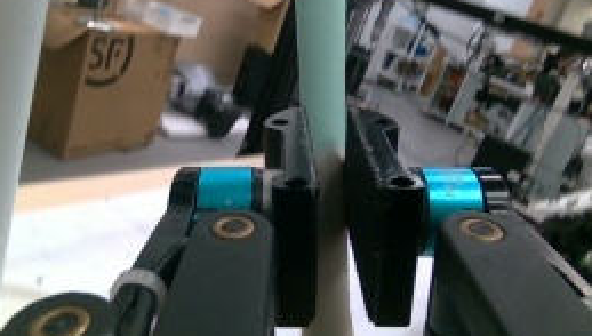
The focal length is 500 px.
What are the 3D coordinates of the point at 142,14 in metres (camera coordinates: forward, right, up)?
(2.082, -0.664, 0.663)

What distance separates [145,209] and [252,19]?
10.463 ft

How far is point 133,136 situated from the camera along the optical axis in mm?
2156

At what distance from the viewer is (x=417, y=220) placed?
0.08 metres

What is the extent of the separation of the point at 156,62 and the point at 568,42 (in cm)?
154.6

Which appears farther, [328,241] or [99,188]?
[99,188]

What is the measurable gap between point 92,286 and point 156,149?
1931 mm

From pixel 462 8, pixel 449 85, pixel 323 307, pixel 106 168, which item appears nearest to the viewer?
pixel 323 307

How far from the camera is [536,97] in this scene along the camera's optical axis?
362.2 centimetres

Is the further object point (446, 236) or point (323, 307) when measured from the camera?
point (323, 307)

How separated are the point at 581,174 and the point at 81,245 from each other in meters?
3.78

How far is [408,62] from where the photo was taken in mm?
5533

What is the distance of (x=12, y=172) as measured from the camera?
21.2 centimetres

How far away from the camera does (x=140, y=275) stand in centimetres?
6.8

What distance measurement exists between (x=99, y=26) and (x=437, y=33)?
14.886 feet

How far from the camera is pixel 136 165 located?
6.737 ft

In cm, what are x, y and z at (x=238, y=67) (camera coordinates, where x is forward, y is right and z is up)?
(357.7, -42.0, 73.7)

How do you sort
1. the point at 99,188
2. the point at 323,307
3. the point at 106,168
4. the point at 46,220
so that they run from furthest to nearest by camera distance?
1. the point at 106,168
2. the point at 99,188
3. the point at 46,220
4. the point at 323,307

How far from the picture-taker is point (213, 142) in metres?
2.58

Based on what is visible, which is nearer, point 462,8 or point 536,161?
point 462,8

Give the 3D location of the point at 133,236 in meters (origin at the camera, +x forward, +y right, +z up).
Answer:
(0.480, -0.157, -0.066)

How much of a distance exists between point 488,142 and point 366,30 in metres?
1.50

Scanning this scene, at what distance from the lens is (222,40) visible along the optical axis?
3413mm
